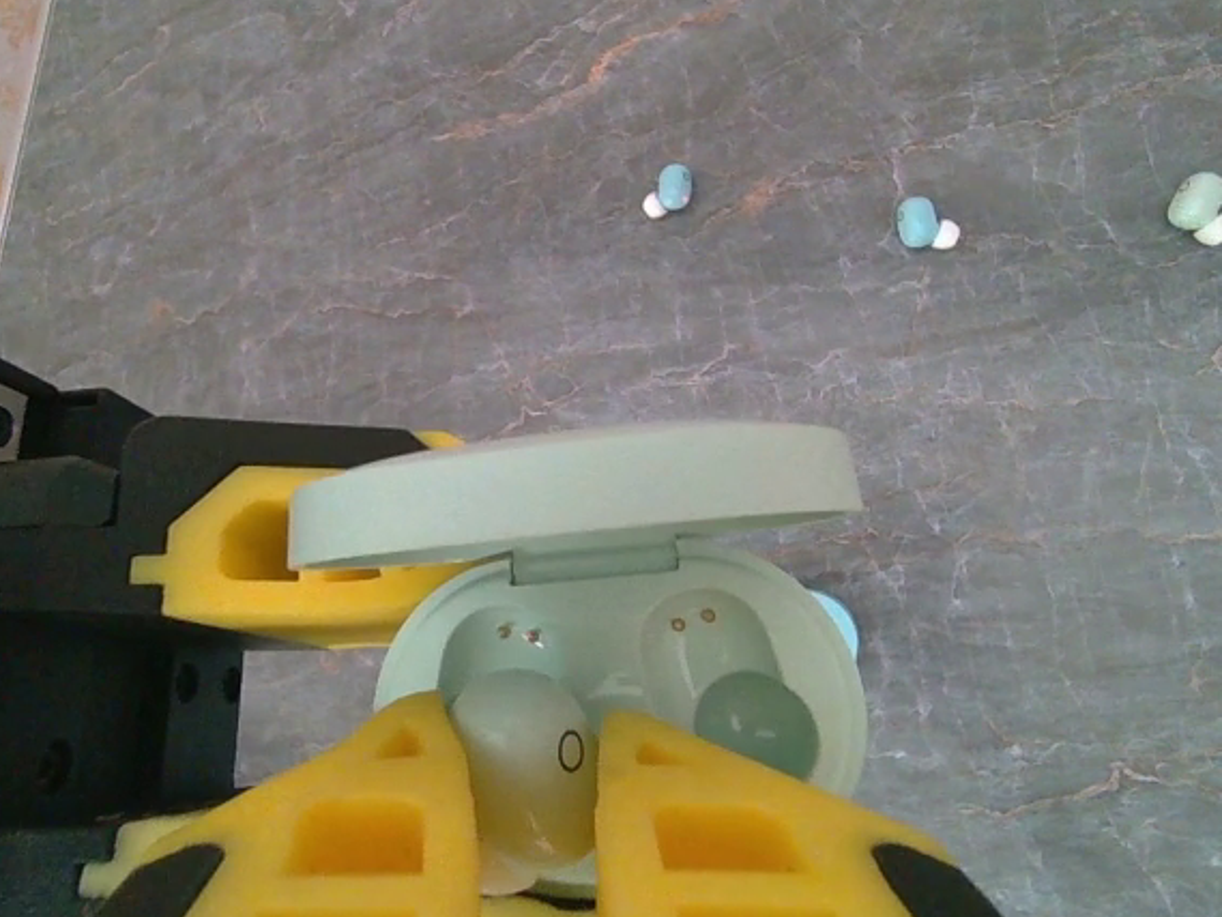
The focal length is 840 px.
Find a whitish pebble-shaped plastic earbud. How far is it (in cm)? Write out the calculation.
Position in the image: (527, 737)
Opposite edges: (513, 671), (549, 869)
Apparent span = √((549 − 513)² + (869 − 671)²) = 201 px
True span ≈ 1.9 cm
Distance = focal length × true span / apparent span = 840 × 1.9 / 201 = 7.9 cm
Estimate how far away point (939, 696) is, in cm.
34.1
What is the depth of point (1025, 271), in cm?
34.6
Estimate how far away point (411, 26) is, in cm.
48.6
